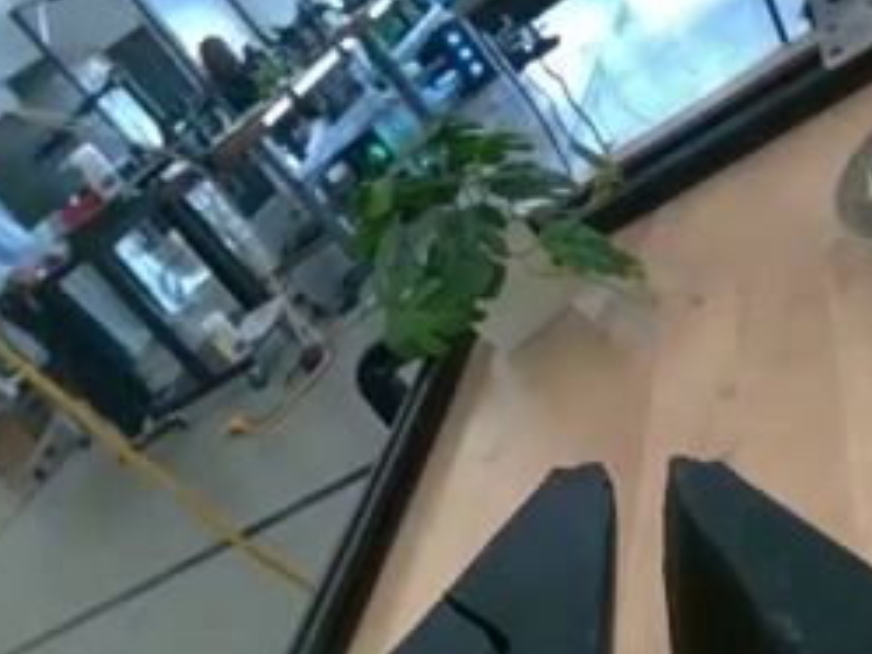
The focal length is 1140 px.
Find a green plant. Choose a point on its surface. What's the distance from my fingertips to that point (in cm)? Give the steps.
Where the fingertips would meet: at (625, 489), depth ~ 11.0 cm
Green plant: at (460, 187), depth ~ 64.9 cm
Ahead = object depth - fingertip depth = 64.9 - 11.0 = 53.9 cm
Right of the fingertips ~ -4.4 cm
Down from the fingertips ~ -7.8 cm
Distance = sqrt(ahead**2 + right**2 + down**2) = sqrt(53.9**2 + (-4.4)**2 + (-7.8)**2) = 54.6 cm
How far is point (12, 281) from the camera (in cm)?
387.1
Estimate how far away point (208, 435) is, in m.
3.779
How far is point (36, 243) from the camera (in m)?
3.925
